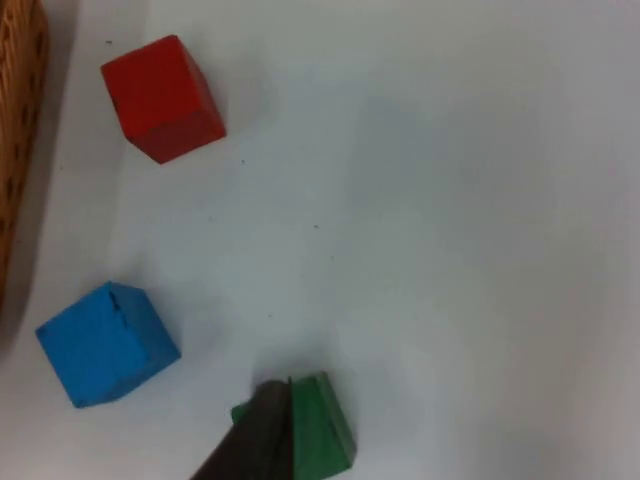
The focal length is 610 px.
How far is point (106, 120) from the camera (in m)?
0.402
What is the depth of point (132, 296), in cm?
35.5
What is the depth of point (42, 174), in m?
0.402
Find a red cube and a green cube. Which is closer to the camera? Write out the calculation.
Red cube: at (162, 96), depth ≈ 34.4 cm
Green cube: at (317, 427), depth ≈ 30.4 cm
Depths: 30.4 < 34.4
Answer: green cube
